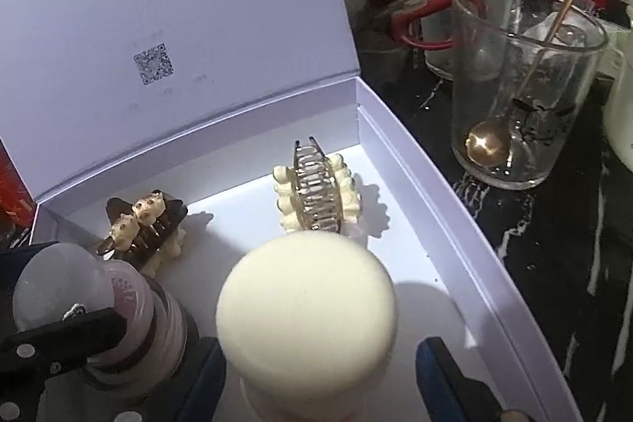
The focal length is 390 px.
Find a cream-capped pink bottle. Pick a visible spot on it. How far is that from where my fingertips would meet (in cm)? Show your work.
Where the fingertips would meet: at (322, 348), depth ~ 12.9 cm
Cream-capped pink bottle: at (307, 316), depth ~ 10.2 cm
Ahead = object depth - fingertip depth = 10.2 - 12.9 = -2.7 cm
Right of the fingertips ~ -0.4 cm
Down from the fingertips ~ -1.7 cm
Straight-line distance = sqrt(ahead**2 + right**2 + down**2) = sqrt((-2.7)**2 + (-0.4)**2 + (-1.7)**2) = 3.2 cm
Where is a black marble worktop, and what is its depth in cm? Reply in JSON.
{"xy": [607, 247], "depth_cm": 19.4}
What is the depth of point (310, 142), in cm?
20.0
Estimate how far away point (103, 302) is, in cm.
14.6
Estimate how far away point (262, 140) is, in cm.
23.5
